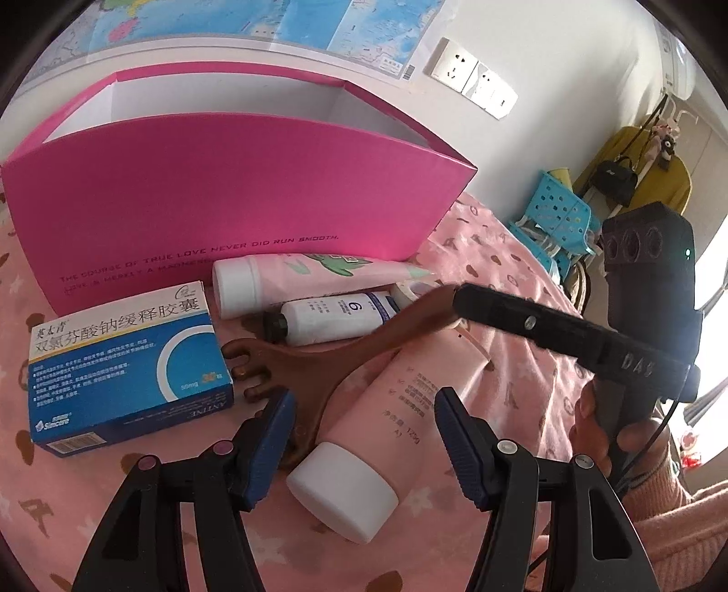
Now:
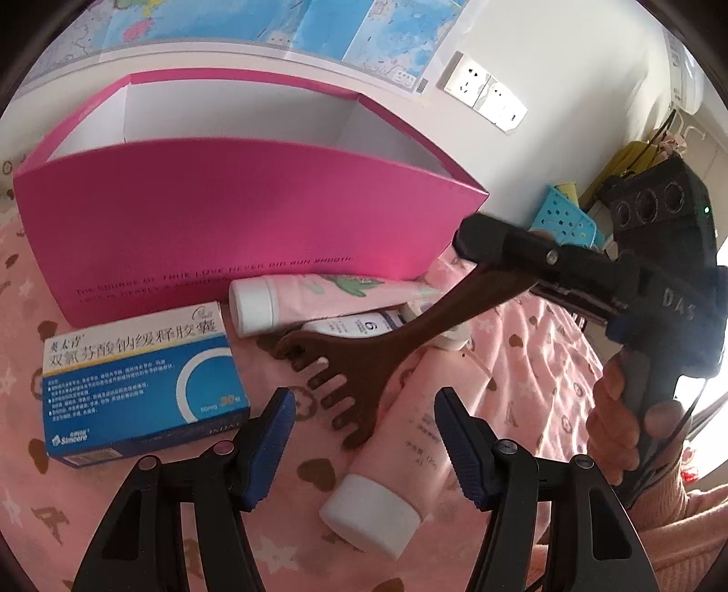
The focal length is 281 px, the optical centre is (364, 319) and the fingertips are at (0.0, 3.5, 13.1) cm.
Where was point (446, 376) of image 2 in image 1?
[439, 352]
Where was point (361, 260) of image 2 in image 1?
[348, 239]
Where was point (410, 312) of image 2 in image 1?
[399, 292]
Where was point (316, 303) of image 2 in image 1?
[300, 283]
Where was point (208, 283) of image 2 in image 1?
[191, 264]
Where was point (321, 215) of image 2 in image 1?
[306, 193]
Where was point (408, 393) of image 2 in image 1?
[394, 367]
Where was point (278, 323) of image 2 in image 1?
[261, 303]
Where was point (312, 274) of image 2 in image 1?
[297, 253]
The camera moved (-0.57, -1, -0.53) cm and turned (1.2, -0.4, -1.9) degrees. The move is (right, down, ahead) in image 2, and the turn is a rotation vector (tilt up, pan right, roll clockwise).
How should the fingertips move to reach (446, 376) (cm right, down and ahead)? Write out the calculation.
Same point in image 1: (439, 352)
Lens distortion: too large to triangulate
Estimated depth ~ 17.4 cm
Right of the camera ~ 5.3 cm
Down from the camera ~ 3.7 cm
Offset = (right, down, depth) - fingertips = (5.3, 3.7, 17.4) - (0.0, 3.5, 13.1) = (5.3, 0.2, 4.3) cm
If I closed now, would that point be between the fingertips? no
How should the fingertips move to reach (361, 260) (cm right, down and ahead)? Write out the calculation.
Same point in image 1: (348, 239)
Lens distortion: too large to triangulate
Estimated depth ~ 18.9 cm
Right of the camera = (x - centre x) * depth / focal length = (361 - 364) * 18.9 / 281 = -0.2 cm
Down from the camera = (y - centre y) * depth / focal length = (260 - 319) * 18.9 / 281 = -4.0 cm
Offset = (right, down, depth) - fingertips = (-0.2, -4.0, 18.9) - (0.0, 3.5, 13.1) = (-0.2, -7.5, 5.8) cm
If I closed now, would that point be between the fingertips? no
